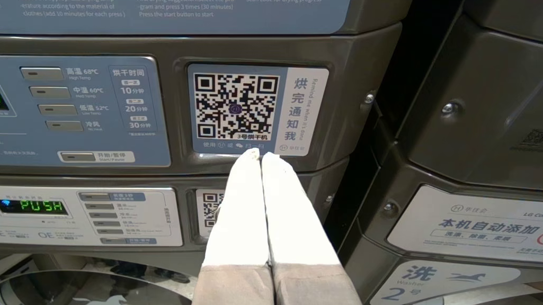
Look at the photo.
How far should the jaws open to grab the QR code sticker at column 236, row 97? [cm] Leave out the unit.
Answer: 6
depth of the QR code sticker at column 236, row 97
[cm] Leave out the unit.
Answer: 26
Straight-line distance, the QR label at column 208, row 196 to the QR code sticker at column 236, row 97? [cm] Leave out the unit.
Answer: 12
